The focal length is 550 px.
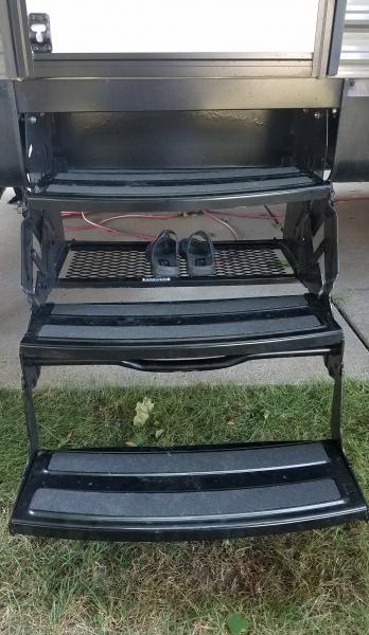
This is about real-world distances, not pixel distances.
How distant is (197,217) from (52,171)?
222 centimetres

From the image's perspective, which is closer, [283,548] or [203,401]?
[283,548]

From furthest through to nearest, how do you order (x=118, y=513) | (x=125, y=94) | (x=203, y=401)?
(x=203, y=401)
(x=125, y=94)
(x=118, y=513)

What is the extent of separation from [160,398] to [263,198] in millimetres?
914

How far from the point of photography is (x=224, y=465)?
61.4 inches

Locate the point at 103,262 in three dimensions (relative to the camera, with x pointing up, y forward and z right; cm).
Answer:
(26, 258, -38)

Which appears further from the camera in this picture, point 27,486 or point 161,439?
point 161,439

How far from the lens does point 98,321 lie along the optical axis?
1721 mm

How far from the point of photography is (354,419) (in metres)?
2.07

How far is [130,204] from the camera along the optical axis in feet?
5.62

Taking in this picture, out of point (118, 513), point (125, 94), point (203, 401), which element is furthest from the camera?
point (203, 401)

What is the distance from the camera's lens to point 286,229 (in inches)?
103

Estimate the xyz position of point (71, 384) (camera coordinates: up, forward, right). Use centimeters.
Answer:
(-28, 231, -48)

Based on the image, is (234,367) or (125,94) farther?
(234,367)

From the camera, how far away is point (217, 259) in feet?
8.45

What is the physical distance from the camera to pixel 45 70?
1.82m

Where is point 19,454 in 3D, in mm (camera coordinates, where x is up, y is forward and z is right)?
(-481, 1921, -577)

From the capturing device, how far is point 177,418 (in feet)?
6.84

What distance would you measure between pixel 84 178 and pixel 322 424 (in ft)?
4.18

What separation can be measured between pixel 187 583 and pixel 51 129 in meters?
1.73

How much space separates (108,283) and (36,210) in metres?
0.45

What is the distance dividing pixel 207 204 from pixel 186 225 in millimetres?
2389

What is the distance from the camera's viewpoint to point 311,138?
2.11m
